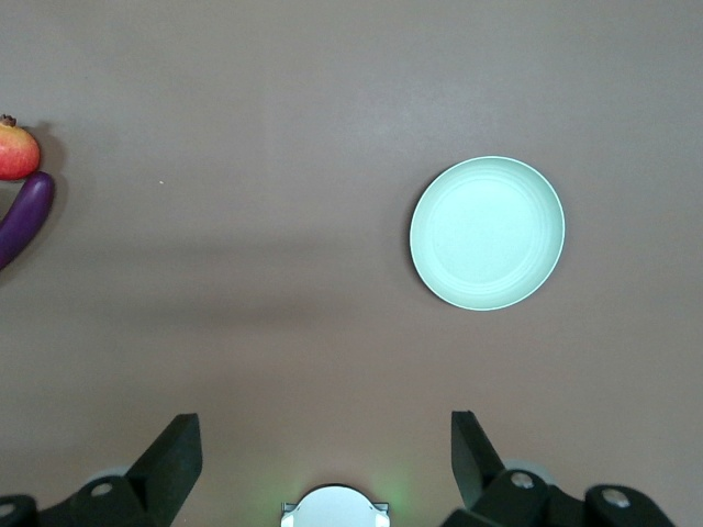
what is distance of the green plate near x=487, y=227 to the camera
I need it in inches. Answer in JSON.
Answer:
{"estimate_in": 24.6}
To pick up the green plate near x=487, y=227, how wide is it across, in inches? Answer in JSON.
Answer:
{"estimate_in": 8.8}
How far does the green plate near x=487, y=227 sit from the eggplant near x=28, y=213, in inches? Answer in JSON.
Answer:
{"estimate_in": 25.7}
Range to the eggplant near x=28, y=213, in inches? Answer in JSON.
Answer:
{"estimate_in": 23.2}
